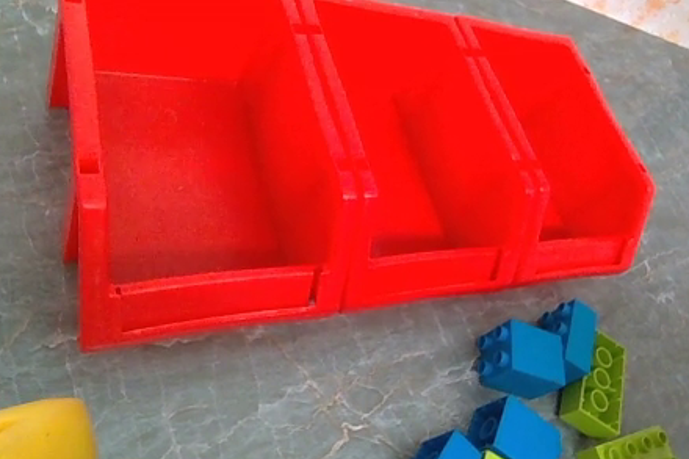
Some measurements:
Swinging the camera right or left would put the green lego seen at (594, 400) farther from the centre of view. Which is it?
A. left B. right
A.
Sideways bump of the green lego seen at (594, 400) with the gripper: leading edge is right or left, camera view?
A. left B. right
B.
